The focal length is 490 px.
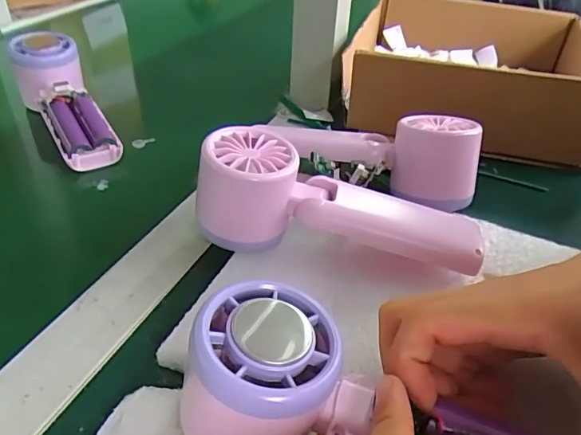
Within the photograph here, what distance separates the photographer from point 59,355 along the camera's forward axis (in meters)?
0.242

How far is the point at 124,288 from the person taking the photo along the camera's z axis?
0.916 ft

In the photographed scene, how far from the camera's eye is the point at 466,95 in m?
0.386

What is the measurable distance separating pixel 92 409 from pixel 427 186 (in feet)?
0.751

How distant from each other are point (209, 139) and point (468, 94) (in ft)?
0.727

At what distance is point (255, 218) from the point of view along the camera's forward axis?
0.269m

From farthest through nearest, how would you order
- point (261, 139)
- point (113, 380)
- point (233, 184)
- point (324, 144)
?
point (324, 144) → point (261, 139) → point (233, 184) → point (113, 380)

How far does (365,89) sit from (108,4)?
0.540 metres

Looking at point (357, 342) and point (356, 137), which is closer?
point (357, 342)

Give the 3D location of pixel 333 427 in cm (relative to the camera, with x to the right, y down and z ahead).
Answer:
(1.6, 7.8, 18.3)

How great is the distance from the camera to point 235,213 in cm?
26.6

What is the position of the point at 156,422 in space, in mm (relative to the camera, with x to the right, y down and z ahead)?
(-56, 86, 206)

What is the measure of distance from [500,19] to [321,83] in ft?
0.731

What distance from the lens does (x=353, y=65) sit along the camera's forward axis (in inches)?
15.43

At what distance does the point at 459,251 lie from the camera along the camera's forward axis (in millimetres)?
277

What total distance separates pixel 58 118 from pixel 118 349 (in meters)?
0.230

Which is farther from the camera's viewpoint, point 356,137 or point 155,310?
point 356,137

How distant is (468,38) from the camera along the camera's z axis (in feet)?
1.795

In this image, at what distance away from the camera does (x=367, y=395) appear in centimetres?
19.4

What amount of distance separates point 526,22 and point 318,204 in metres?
0.384

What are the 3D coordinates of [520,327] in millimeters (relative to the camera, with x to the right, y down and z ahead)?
(85, 41, 182)

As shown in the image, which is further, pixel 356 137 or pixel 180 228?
pixel 356 137

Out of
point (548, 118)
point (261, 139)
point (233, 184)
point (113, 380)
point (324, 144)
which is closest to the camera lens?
point (113, 380)
